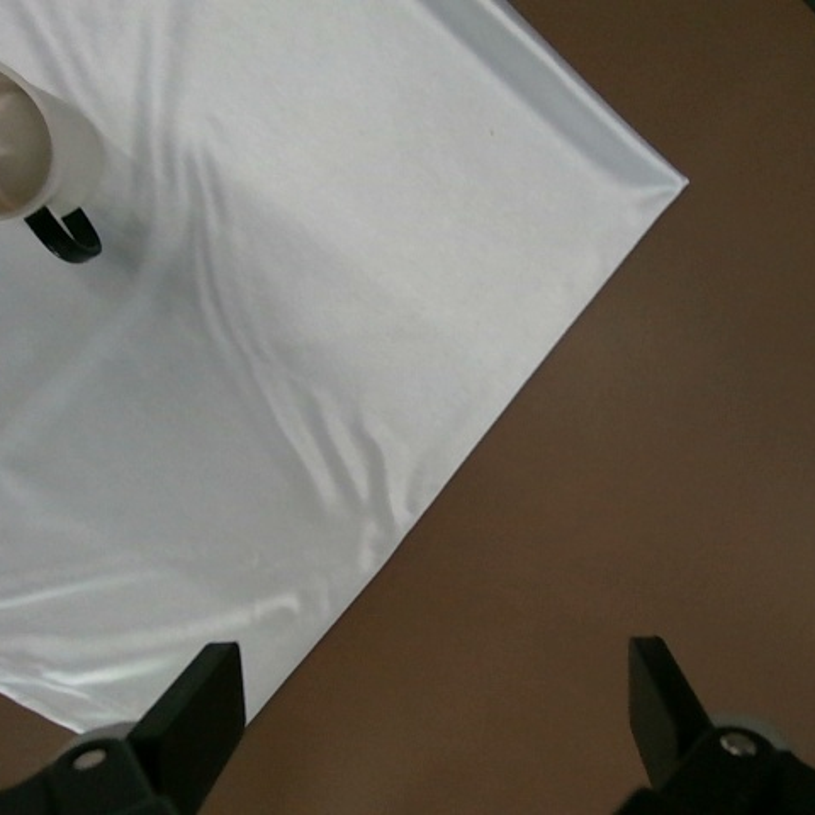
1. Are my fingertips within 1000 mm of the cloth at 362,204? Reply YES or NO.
YES
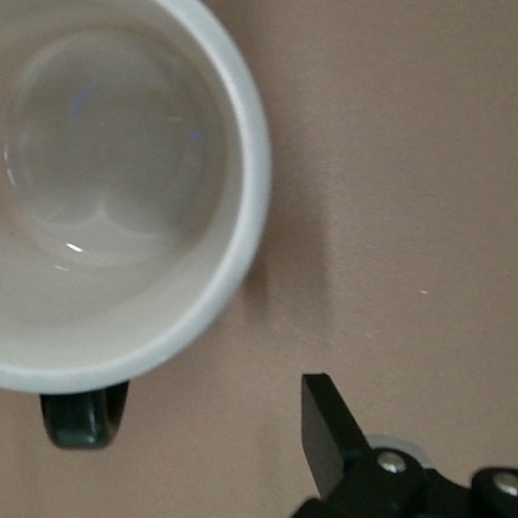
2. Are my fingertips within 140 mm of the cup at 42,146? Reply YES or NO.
YES
